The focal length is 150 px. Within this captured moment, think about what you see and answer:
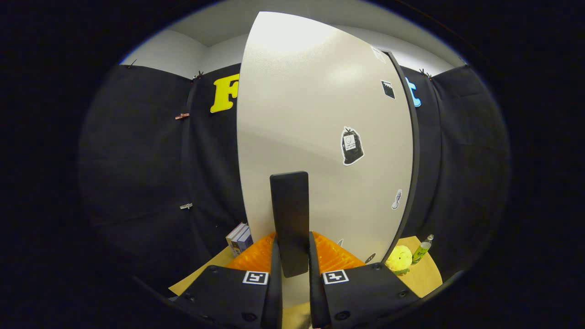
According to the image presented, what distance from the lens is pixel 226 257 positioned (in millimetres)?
587

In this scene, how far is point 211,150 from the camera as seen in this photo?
2.520 ft

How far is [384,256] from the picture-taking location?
313mm

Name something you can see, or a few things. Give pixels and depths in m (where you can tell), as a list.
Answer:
- black sack-shaped sticker (352, 145)
- yellow plush toy (399, 258): 0.403 m
- green bottle (422, 249)
- door handle (289, 220)

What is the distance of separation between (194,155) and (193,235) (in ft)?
2.062

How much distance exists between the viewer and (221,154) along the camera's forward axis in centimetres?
76.8

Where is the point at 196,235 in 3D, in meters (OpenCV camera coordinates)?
(-0.699, 0.524, 0.782)

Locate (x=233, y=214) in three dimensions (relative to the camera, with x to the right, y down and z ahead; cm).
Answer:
(-37.8, 30.7, 82.1)

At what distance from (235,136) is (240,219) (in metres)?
0.560

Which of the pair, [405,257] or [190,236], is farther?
[190,236]

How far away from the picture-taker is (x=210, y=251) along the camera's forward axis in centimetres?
84.6

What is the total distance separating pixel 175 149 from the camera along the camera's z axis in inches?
27.23

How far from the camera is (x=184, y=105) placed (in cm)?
71.3

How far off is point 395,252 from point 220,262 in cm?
82.5

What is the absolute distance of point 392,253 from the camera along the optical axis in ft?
1.469

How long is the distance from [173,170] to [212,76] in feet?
2.510

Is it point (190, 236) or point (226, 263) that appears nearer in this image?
point (226, 263)

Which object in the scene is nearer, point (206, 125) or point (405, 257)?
point (405, 257)
